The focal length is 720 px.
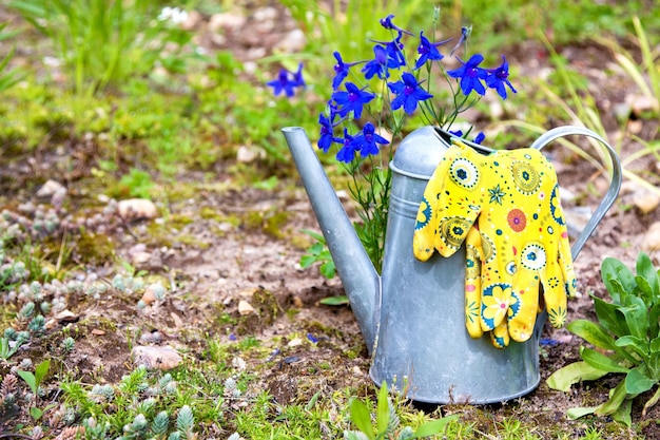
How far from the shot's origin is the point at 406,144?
5.35ft

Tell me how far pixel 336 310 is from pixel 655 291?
92cm

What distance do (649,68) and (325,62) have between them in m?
1.49

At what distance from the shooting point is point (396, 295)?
1689 millimetres

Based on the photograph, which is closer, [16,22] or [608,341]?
[608,341]

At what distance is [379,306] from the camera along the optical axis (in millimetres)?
1773

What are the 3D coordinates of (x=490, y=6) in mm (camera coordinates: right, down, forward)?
(987, -1308, 4438)

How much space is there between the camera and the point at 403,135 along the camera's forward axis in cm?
324

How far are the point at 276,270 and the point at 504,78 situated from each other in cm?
109

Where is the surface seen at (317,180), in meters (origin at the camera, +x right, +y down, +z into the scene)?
(-0.03, -0.10, 1.77)

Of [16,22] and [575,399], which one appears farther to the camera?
[16,22]

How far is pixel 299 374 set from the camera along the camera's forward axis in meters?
1.83

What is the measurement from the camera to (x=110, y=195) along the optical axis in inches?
115

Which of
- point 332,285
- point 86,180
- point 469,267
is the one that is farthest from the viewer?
point 86,180

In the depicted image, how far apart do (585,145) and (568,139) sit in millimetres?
83

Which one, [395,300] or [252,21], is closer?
[395,300]

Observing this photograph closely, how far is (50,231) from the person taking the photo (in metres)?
2.54

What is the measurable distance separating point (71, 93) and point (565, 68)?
2610mm

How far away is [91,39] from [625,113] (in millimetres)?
2599

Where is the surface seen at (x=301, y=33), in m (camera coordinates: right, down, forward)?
(-0.18, -1.14, 4.41)

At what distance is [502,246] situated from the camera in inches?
61.3

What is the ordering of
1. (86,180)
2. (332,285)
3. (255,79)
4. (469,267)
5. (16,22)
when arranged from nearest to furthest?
(469,267)
(332,285)
(86,180)
(255,79)
(16,22)

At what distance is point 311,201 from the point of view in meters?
1.79
